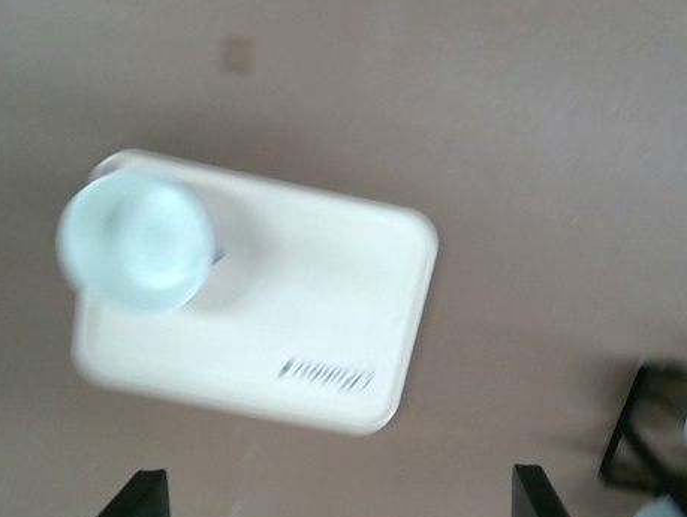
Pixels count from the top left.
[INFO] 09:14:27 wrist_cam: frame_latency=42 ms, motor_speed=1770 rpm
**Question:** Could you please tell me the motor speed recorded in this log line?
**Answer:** The recorded motor speed is 1770 rpm.

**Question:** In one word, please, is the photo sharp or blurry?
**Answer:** Blurry

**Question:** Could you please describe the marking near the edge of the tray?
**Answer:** A row of dark slanted strokes

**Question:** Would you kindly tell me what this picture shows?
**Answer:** A pale blue cup sits at one corner of a white rectangular tray on a plain brownish-grey surface, with a dark framed object partly visible at the right and dark gripper tips at the bottom edge.

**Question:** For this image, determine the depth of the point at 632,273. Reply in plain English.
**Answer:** Roughly 52.2 cm.

